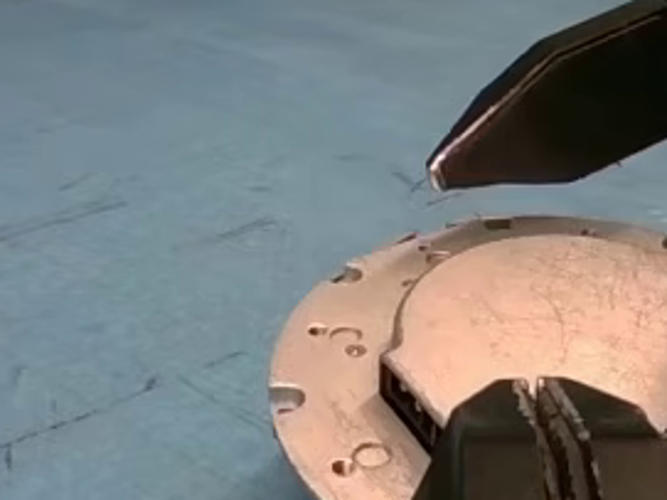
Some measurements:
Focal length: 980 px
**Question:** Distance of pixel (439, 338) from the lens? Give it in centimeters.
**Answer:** Its depth is about 14.3 cm.

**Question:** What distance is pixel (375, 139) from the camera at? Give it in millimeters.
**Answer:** I'd say 340 mm.

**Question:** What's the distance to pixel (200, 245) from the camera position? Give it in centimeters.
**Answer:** Close to 26.9 cm.

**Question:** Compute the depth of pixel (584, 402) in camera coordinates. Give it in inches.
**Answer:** It's roughly 3.4 in from the lens.

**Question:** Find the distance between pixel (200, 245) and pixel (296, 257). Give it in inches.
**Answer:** Looks like 1.1 in.

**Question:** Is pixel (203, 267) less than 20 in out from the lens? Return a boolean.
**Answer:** True

